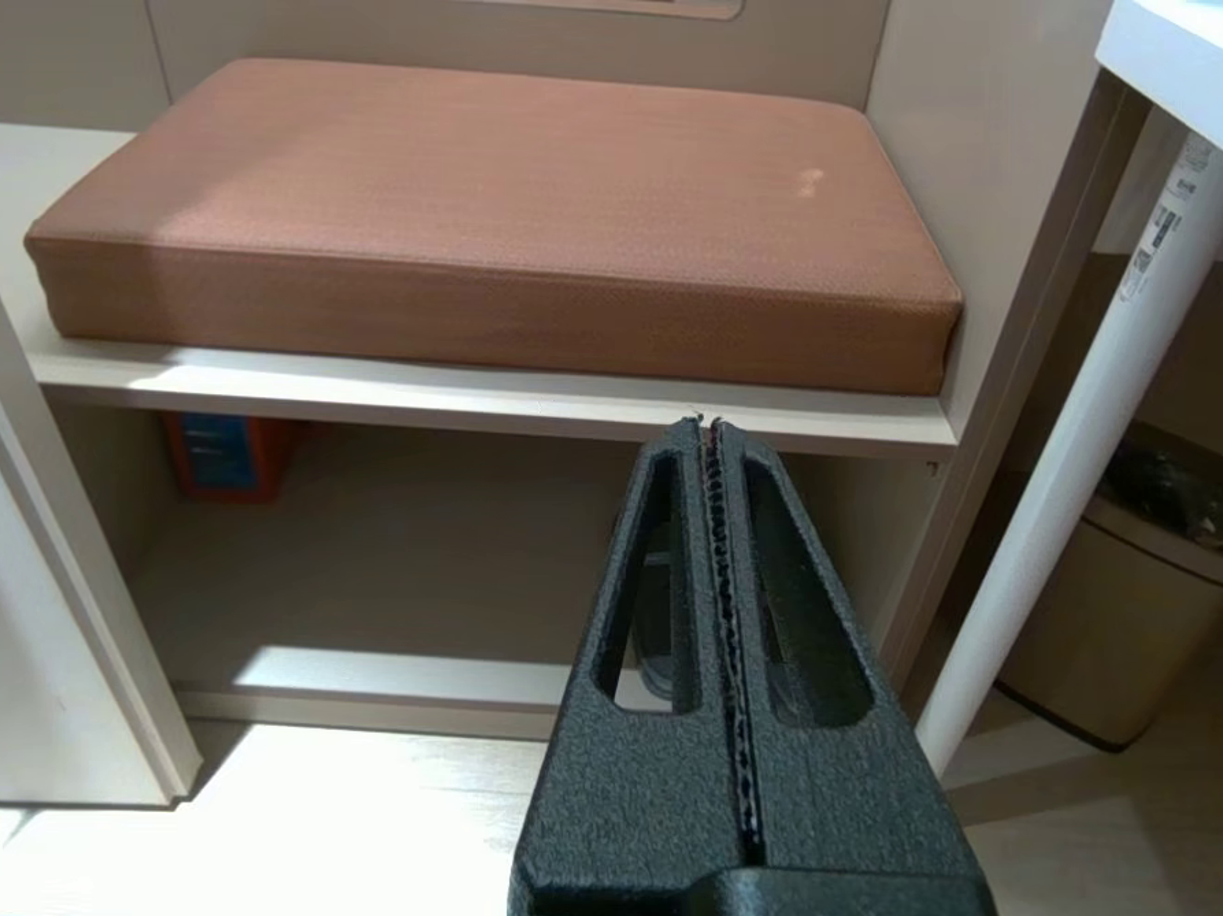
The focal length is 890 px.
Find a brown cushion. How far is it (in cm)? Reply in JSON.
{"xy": [493, 207], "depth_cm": 68.4}
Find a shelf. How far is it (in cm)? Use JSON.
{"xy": [422, 397], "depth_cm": 65.5}
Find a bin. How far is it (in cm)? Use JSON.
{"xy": [1164, 603], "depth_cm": 81.0}
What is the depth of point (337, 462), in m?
1.11
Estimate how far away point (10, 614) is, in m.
0.66
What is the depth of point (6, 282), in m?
0.72
